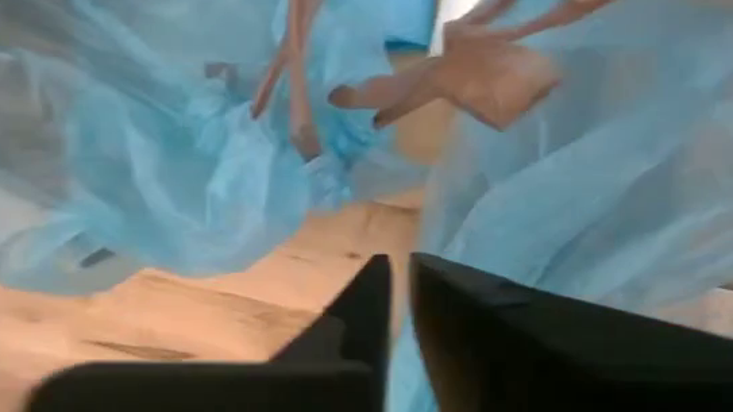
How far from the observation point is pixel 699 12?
23.8 cm

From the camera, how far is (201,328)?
1.122 feet

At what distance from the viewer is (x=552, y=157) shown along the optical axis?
254 mm

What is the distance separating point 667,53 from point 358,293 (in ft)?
0.840

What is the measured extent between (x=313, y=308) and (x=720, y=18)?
0.306 meters

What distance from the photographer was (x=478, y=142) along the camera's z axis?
0.270 m

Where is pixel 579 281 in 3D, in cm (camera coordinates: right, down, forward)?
(12.6, 4.5, 26.1)

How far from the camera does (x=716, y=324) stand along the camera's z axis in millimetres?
273

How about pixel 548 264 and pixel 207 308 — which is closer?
pixel 548 264

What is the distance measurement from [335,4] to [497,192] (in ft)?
0.465

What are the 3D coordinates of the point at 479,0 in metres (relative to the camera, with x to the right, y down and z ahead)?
(0.067, -0.122, 0.256)

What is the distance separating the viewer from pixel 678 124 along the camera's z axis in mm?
254

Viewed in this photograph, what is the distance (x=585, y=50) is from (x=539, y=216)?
0.101 m

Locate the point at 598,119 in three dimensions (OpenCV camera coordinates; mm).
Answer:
(136, -51, 257)

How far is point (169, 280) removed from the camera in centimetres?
34.3

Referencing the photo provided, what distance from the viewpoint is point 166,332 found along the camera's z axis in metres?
0.347

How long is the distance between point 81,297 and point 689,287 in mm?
438

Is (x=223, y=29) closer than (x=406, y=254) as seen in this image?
Yes

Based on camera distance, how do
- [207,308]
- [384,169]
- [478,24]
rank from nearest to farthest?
[478,24], [384,169], [207,308]

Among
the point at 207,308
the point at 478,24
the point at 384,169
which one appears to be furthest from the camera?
the point at 207,308

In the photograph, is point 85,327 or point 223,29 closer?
point 223,29

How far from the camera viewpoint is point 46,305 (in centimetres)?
36.2

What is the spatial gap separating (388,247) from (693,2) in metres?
0.228
